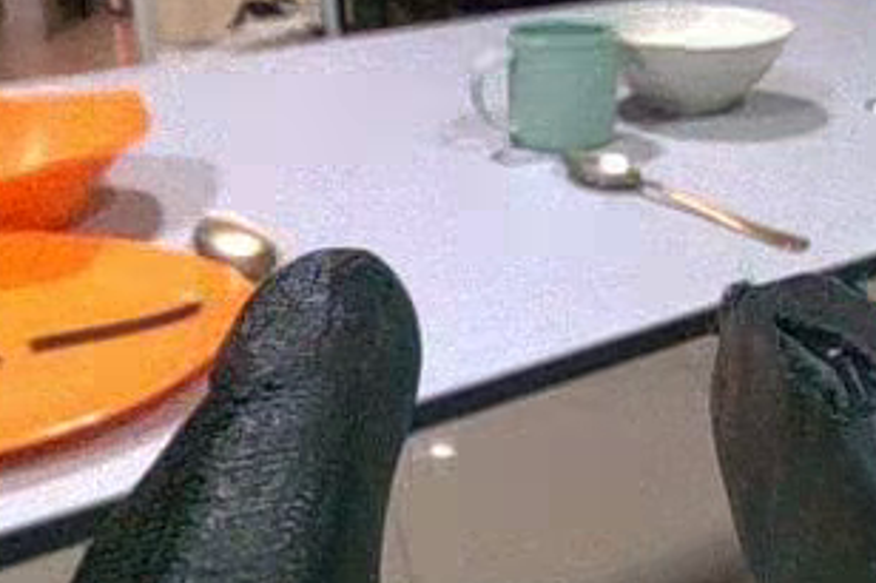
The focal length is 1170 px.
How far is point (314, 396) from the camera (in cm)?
7.3
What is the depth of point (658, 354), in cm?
48.3
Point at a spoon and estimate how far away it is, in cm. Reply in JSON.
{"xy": [607, 169], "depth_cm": 67.1}
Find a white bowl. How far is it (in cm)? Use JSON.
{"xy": [695, 61], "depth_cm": 75.7}
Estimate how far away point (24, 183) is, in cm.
58.0
